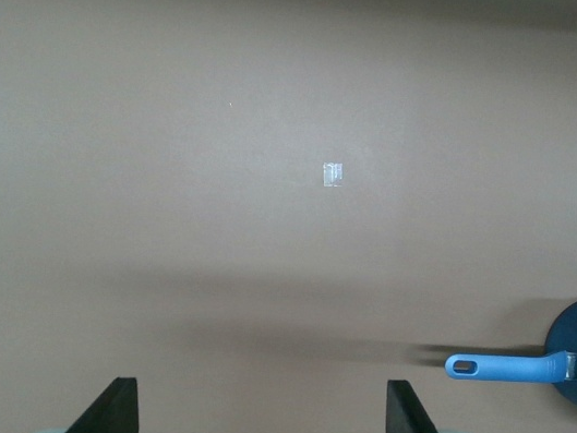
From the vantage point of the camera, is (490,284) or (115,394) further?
(490,284)

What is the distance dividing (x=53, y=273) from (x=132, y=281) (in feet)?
0.335

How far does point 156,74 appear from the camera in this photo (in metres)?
0.540

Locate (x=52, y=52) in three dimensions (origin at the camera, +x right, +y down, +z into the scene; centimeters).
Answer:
(-29.7, -20.6, 53.5)

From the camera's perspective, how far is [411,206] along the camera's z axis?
1.829 feet

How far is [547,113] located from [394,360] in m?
0.386

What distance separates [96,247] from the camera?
546 mm

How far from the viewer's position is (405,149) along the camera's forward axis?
0.554m

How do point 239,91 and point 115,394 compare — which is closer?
point 115,394

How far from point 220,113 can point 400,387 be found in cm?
46.4

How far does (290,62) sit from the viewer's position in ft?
1.786

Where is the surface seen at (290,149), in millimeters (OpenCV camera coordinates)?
(3, -86, 550)

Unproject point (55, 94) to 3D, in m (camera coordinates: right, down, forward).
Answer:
(-0.296, -0.155, 0.537)

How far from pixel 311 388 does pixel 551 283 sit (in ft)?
1.169

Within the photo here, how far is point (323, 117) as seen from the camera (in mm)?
549

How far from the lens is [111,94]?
0.539 metres

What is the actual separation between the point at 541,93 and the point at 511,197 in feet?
0.469

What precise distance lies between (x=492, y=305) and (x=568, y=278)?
11.2 centimetres

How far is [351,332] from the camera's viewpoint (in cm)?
56.1

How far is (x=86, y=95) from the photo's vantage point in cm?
53.8

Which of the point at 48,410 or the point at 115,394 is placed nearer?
the point at 115,394
